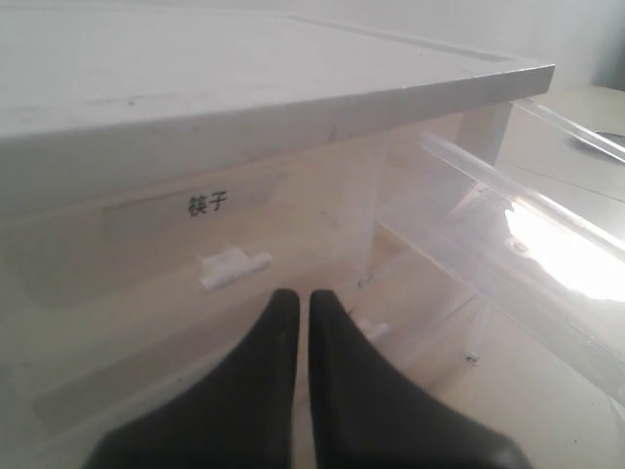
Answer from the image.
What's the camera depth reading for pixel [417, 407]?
6.5 cm
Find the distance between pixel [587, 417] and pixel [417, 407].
35.7 cm
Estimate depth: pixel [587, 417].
35.4 cm
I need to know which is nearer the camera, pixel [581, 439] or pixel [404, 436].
Pixel [404, 436]
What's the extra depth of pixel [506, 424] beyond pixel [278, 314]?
24.3 cm
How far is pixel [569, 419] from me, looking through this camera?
35.2 cm
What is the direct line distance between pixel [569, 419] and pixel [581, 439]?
1.7 cm
